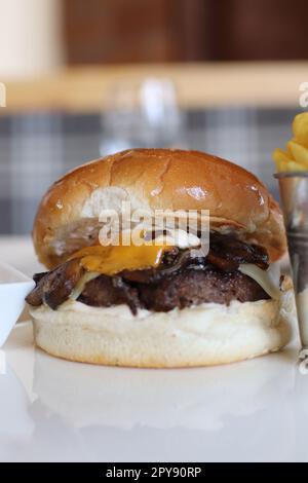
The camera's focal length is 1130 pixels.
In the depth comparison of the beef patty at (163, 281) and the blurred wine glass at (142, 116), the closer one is the beef patty.
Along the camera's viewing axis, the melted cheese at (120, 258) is 49 cm out.
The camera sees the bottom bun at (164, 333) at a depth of 48 cm.
